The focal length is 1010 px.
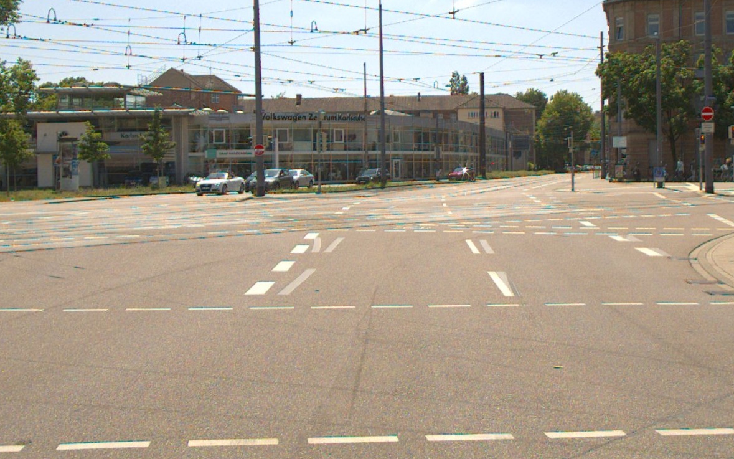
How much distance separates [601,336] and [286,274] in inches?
262

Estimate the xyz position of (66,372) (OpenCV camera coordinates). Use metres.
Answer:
(-2.32, 1.05, 7.88)

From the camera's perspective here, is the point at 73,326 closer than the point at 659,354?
No

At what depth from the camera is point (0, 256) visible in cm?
1794

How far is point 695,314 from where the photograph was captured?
1116cm

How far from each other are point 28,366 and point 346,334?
9.89 feet

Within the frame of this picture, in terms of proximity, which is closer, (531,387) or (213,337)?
(531,387)

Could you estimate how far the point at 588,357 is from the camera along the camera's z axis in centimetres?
840

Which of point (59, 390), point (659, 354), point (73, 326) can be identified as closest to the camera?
point (59, 390)

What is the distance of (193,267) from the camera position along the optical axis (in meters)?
16.4

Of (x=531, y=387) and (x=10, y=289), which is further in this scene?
(x=10, y=289)

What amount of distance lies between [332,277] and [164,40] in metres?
18.7

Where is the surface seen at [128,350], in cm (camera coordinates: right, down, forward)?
(-207, 101, 888)

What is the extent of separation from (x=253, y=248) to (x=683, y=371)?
1259cm

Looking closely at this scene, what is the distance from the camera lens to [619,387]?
727 cm

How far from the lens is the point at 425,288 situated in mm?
13503

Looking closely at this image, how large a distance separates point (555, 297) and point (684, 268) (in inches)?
175

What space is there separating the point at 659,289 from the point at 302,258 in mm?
6678

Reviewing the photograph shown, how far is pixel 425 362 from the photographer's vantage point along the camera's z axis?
27.2 ft

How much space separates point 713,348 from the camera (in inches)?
345

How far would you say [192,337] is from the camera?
9614 millimetres

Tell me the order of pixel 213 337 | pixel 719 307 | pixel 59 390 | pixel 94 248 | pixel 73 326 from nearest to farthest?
pixel 59 390 < pixel 213 337 < pixel 73 326 < pixel 719 307 < pixel 94 248

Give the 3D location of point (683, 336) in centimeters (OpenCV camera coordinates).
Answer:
(300, 97, 952)
